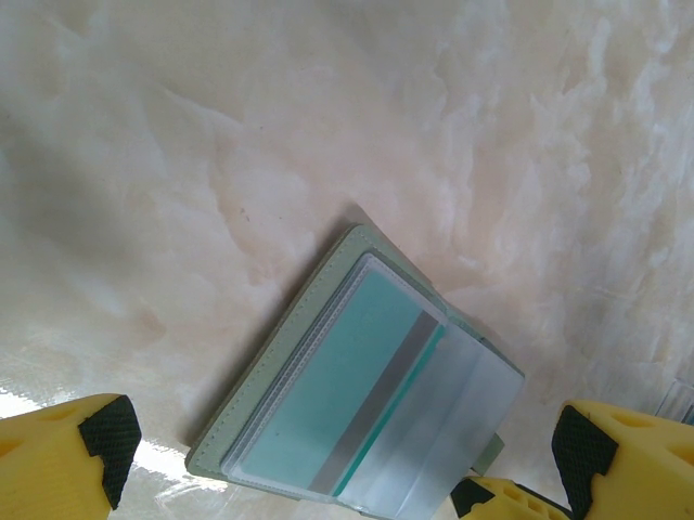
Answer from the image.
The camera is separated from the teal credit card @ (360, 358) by 164 millimetres.
